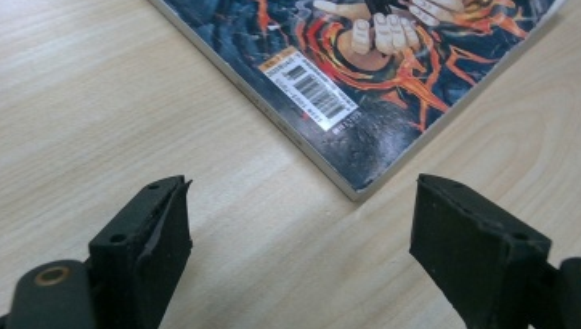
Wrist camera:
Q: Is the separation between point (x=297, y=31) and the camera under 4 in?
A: no
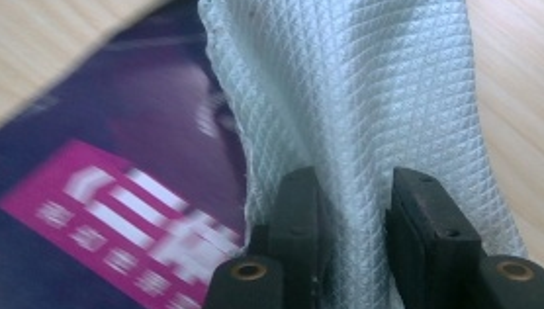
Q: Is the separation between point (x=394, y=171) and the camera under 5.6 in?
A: yes
